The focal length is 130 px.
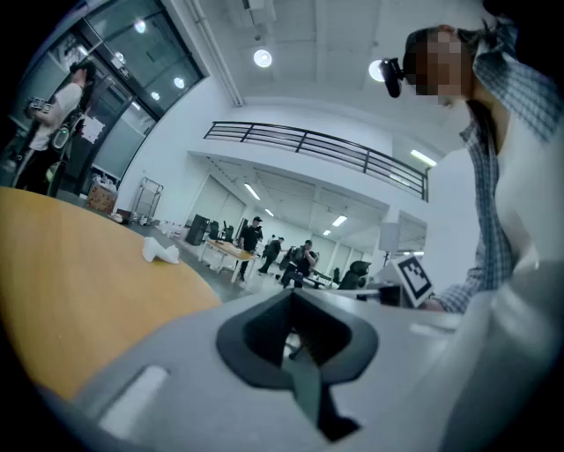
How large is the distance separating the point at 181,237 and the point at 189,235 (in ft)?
0.926

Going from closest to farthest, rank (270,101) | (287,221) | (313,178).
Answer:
(313,178) → (270,101) → (287,221)

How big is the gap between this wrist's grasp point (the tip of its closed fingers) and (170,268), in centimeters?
57.2

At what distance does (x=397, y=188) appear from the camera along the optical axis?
2.324 meters

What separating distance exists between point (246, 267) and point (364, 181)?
11.530ft

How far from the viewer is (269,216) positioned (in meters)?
5.801

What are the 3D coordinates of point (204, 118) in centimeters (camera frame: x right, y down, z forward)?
(-256.8, -339.7, 317.6)

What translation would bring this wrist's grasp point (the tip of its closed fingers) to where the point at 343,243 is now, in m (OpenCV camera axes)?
(2.521, 0.748, 5.371)

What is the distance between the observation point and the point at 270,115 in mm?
3427

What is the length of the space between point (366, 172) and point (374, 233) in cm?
285.3

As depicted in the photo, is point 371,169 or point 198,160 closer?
point 371,169

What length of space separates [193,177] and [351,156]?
4.768 meters

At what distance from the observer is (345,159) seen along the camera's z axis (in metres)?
2.850

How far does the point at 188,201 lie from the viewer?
3901mm

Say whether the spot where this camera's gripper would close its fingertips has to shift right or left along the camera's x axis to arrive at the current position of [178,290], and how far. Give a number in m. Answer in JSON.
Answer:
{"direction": "left", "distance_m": 0.349}

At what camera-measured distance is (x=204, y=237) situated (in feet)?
14.831

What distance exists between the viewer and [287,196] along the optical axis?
15.579 feet

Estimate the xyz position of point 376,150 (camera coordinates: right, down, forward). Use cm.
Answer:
(238.1, -193.8, 278.3)

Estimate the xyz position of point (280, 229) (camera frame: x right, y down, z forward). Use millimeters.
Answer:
(-194, 218, 5631)

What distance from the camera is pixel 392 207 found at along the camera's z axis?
2279 mm

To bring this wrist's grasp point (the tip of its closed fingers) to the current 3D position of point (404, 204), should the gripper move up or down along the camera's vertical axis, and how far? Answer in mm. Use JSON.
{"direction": "up", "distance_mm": 491}

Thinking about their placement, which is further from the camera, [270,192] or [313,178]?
[270,192]

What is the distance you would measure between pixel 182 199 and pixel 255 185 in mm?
2604

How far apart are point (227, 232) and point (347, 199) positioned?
4.400 m

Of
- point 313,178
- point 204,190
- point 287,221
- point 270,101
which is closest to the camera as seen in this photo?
point 313,178

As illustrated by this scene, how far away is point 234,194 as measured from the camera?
18.270ft
